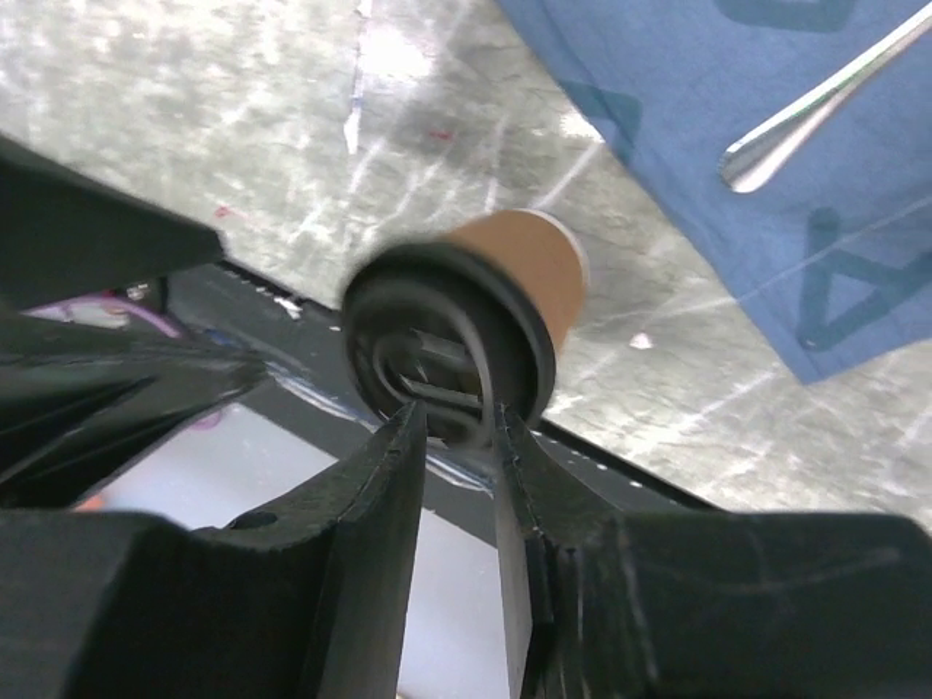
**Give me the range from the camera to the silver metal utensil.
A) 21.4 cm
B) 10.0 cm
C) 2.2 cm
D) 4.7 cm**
A

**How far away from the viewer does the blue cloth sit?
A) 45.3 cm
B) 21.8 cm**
B

